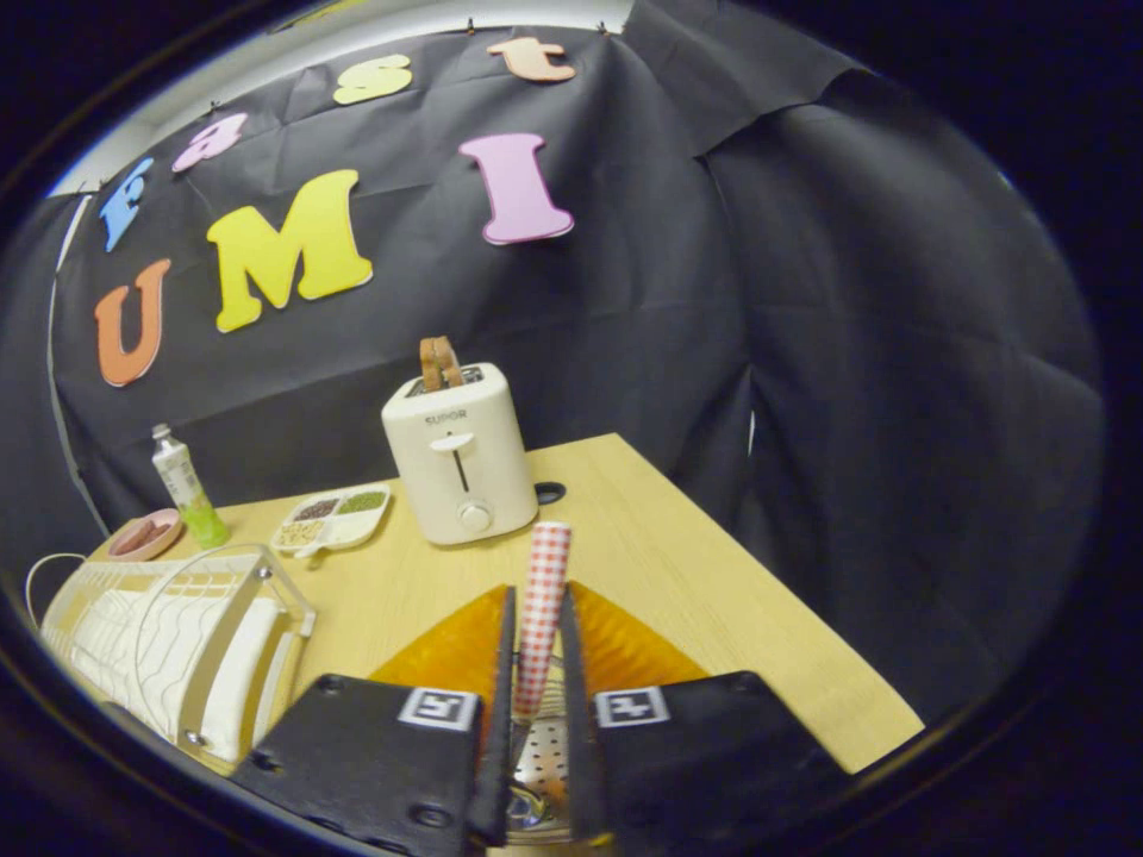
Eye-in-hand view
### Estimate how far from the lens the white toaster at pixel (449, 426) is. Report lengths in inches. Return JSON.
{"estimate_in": 12.4}

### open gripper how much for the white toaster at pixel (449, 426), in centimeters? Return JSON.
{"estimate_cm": 11.4}

